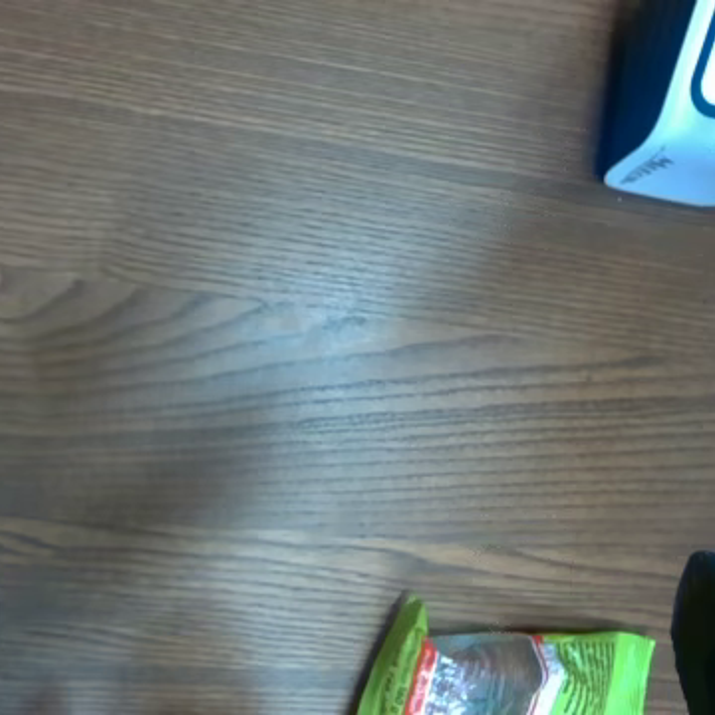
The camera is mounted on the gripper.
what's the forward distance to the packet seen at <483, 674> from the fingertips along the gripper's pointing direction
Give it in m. ~0.177 metres
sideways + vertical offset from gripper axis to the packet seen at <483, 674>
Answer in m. 0.090 metres to the right; 0.248 metres down
